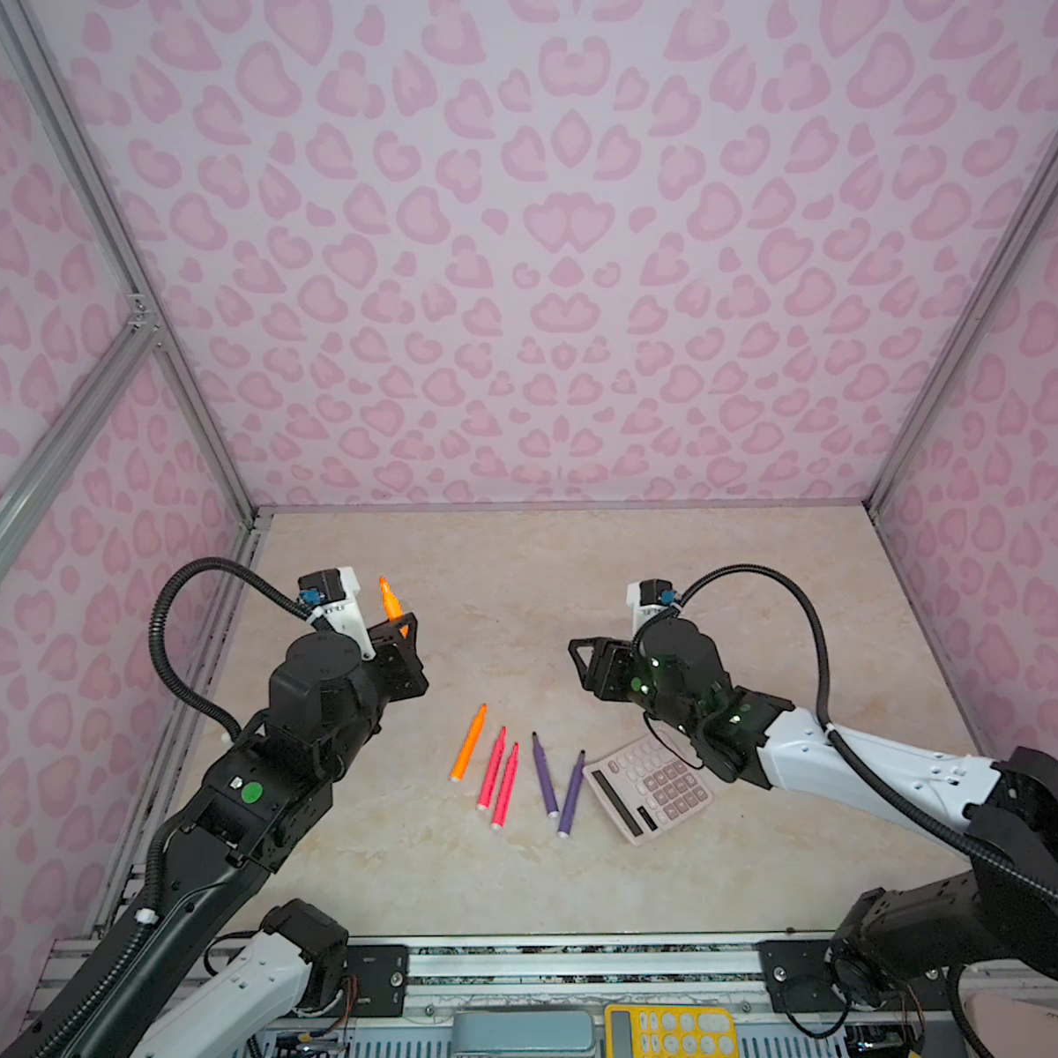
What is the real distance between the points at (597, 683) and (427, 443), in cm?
59.7
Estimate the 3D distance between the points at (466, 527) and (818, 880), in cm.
76.6
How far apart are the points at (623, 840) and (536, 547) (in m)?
0.528
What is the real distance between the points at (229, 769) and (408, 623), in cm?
24.2
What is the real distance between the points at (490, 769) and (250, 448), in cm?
70.0
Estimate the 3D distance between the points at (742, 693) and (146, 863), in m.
0.536
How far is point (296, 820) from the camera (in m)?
0.487
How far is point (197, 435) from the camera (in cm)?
109.6
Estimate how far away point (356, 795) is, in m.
0.892
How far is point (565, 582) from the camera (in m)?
1.126
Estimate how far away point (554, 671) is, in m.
1.016
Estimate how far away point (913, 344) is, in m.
1.020
